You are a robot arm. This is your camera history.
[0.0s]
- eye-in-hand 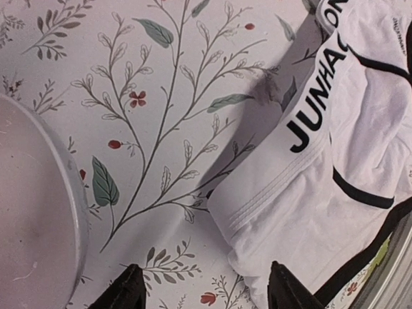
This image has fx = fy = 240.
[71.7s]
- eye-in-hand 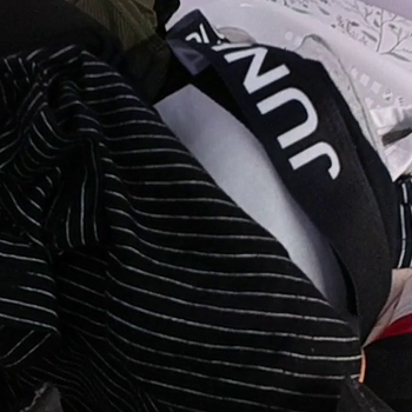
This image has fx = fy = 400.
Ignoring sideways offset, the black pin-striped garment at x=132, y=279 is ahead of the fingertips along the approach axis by 2.5 centimetres.
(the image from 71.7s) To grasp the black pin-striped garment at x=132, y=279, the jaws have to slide left.
